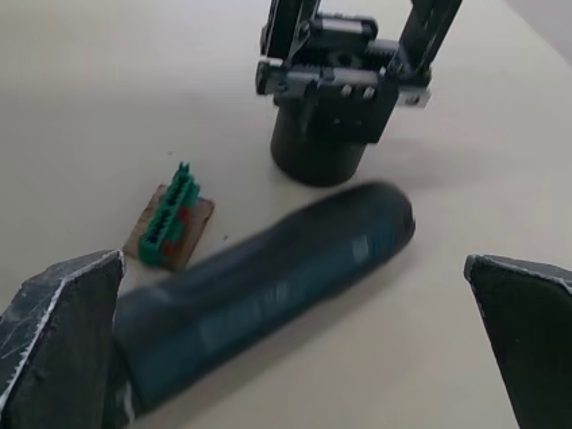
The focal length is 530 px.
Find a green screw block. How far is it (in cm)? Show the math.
Location: (166, 227)
Edges: (147, 263), (193, 179)
Apparent size = sqrt((193 - 147)^2 + (263 - 179)^2) = 96 px
Actual size: about 4.0 cm
Depth = focal length * actual size / apparent size = 530 * 4.0 / 96 = 22.1 cm
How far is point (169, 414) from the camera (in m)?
0.177
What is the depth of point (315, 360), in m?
0.197
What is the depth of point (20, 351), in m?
0.063
